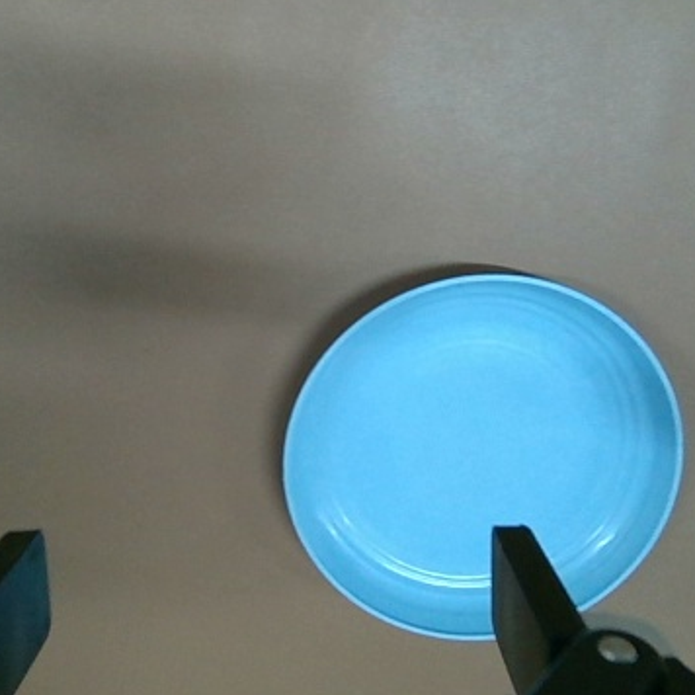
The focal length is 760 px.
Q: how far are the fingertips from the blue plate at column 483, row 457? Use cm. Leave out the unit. 25.3
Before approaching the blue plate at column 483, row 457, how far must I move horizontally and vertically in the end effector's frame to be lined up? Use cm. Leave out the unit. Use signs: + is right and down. [9.8, 6.8]
